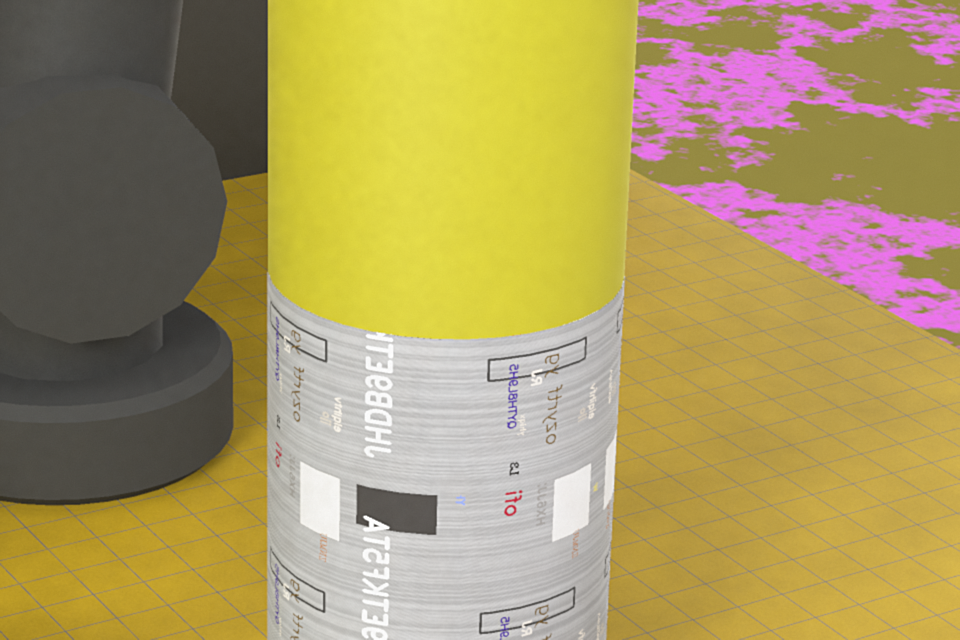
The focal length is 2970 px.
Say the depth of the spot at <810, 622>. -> 35.2 inches
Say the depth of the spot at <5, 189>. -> 35.7 inches
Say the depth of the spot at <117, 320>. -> 36.9 inches
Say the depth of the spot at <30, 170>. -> 35.7 inches
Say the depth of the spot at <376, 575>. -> 28.4 inches
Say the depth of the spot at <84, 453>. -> 37.0 inches
